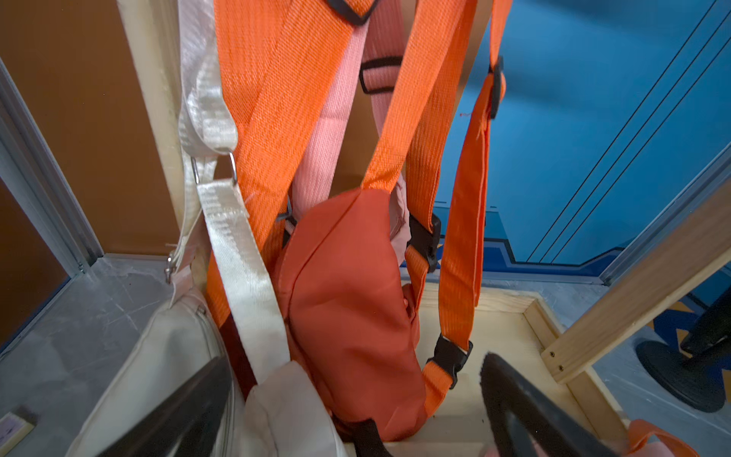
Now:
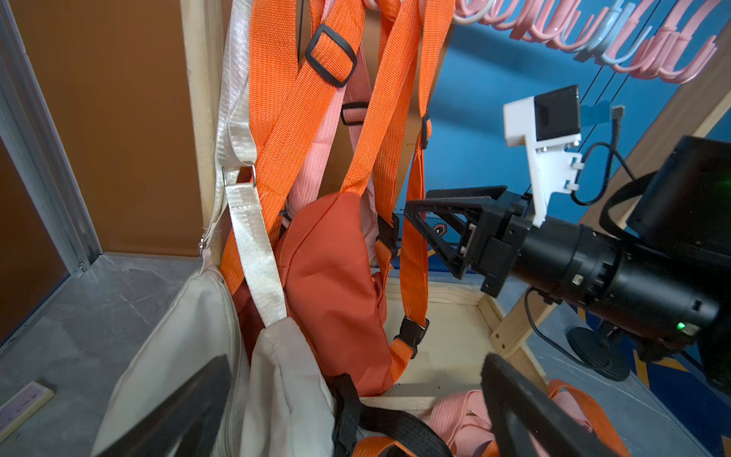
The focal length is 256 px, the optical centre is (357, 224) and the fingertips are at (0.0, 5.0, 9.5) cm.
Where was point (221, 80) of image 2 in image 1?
[177, 22]
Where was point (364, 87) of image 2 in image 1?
[395, 32]
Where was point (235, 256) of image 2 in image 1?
[219, 280]
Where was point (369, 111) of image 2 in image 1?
[405, 65]
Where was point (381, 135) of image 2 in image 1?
[421, 103]
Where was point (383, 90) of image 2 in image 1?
[429, 23]
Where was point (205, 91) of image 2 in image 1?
[151, 41]
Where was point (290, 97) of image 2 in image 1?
[281, 43]
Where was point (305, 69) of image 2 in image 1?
out of view
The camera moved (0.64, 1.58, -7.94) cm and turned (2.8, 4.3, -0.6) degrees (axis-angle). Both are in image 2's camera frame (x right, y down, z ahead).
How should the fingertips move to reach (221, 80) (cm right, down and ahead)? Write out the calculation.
Match in image 1: (177, 22)
Lens distortion: small
Corrected for the turn = (177, 22) rotated by (-2.8, -4.3, 0.6) degrees = (156, 29)
Disparity in x = 156 - 221 = -65 px
Pixels from centre = 156 - 357 = -201 px
Depth = (focal length × move right - pixels from centre × move ahead) / disparity = (256 × 0.64 - (-201) × (-7.94)) / (-65) = (163.84 - 1595.94) / (-65) = -1432.1 / (-65) = 22.0 cm
Right of the camera ≈ -11.7 cm
Down from the camera ≈ -11.6 cm
From the fingertips = (right, down, depth) - fingertips = (-11.7, -11.6, 22.0) - (0.0, 5.0, 9.5) = (-11.7, -16.6, 12.5) cm
Between the fingers? no
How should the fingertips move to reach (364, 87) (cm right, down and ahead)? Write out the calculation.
Match in image 1: (395, 32)
Lens distortion: small
Corrected for the turn = (395, 32) rotated by (-2.8, -4.3, 0.6) degrees = (376, 53)
Disparity in y = 53 - 87 = -34 px
Pixels from centre = 53 - 224 = -171 px
Depth = (focal length × move down - pixels from centre × move ahead) / disparity = (256 × 1.58 - (-171) × (-7.94)) / (-34) = (404.48 - 1357.74) / (-34) = -953.26 / (-34) = 28.0 cm
Right of the camera ≈ 0.7 cm
Down from the camera ≈ -14.0 cm
From the fingertips = (right, down, depth) - fingertips = (0.7, -14.0, 28.0) - (0.0, 5.0, 9.5) = (0.7, -19.0, 18.5) cm
Between the fingers? no
